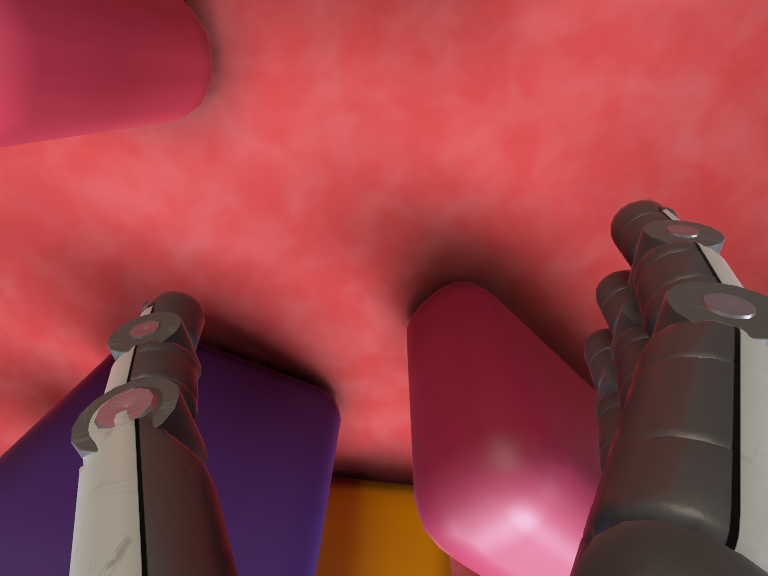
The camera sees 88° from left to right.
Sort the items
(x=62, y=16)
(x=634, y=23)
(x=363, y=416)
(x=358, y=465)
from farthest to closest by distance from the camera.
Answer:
(x=358, y=465) → (x=363, y=416) → (x=634, y=23) → (x=62, y=16)

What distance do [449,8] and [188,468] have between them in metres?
0.30

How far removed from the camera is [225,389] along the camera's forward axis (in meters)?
0.34

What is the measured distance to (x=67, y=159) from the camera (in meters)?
0.32

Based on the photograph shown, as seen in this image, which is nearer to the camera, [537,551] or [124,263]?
[537,551]

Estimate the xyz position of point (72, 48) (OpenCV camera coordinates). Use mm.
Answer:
(-117, -90, 150)

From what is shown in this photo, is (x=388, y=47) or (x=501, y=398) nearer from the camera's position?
(x=501, y=398)

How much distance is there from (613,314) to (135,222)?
360 mm

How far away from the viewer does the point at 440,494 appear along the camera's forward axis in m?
0.19

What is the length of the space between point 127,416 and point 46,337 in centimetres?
41.7

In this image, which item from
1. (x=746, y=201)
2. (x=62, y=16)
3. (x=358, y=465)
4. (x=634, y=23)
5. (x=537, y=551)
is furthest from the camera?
(x=358, y=465)

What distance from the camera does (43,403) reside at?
1.417 feet

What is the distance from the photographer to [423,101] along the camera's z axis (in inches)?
11.48

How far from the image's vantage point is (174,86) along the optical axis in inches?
9.00

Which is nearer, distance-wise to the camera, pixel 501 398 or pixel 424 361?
pixel 501 398

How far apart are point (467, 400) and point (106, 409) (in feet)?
0.56

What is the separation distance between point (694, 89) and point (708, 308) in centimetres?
30.9

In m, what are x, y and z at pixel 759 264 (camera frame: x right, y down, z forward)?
(0.320, -0.020, 0.342)

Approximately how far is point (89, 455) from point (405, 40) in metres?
0.29

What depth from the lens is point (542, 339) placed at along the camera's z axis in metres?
0.38

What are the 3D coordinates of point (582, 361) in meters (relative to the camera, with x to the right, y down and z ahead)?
(0.194, 0.072, 0.391)

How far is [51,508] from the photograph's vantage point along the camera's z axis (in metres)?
0.22

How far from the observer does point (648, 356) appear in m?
0.07
